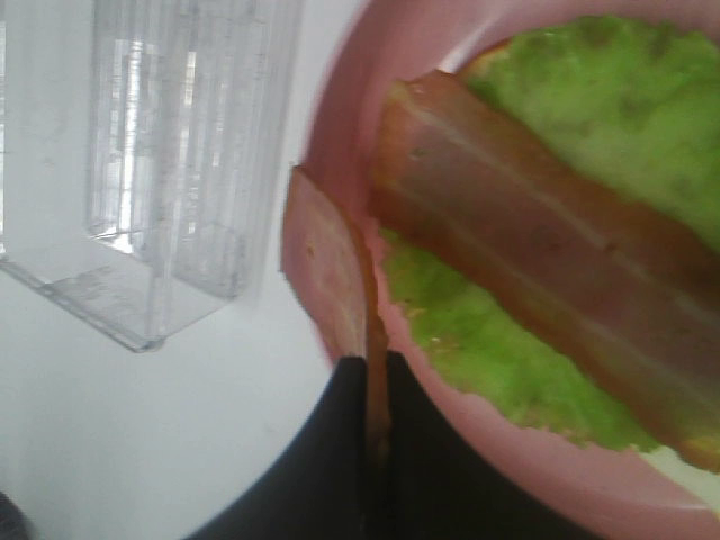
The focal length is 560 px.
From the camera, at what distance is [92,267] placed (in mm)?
296

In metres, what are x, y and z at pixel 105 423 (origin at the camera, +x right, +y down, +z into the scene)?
(-0.154, 0.106, 0.344)

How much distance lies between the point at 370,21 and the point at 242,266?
128 mm

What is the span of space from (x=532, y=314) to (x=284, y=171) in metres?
0.12

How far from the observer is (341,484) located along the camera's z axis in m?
0.07

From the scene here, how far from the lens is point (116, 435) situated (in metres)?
0.34

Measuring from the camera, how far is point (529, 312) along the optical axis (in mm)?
160

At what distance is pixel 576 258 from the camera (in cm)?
15.1

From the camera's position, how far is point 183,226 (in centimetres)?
27.2

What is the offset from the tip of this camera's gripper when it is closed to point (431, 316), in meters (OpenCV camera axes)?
(0.023, -0.010, 0.058)

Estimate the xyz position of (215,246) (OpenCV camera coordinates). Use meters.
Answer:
(-0.068, -0.001, 0.264)

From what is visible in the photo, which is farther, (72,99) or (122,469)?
(122,469)

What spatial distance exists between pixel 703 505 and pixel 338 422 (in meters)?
0.14

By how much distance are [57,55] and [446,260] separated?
25.1 cm

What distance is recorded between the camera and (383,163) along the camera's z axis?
0.578 feet

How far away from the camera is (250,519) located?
6.5 centimetres

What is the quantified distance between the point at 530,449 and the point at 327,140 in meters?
0.12

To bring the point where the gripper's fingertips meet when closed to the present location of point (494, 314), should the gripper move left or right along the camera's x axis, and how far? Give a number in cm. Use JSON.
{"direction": "right", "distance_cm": 4.0}

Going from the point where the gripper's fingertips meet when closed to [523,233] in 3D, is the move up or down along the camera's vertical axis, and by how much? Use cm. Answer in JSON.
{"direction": "up", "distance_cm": 3.6}

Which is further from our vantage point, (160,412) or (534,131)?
(160,412)

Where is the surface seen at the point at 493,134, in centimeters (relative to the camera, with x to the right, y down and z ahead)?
(3.7, -3.2, 15.8)

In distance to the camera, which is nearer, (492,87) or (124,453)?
(492,87)

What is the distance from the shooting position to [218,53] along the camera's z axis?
24.3 centimetres

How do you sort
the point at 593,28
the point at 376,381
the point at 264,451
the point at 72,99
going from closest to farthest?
the point at 376,381, the point at 593,28, the point at 264,451, the point at 72,99

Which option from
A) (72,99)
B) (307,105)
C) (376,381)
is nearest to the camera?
(376,381)

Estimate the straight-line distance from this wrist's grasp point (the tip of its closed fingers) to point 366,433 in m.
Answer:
0.03

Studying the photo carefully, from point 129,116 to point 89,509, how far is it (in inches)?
10.28
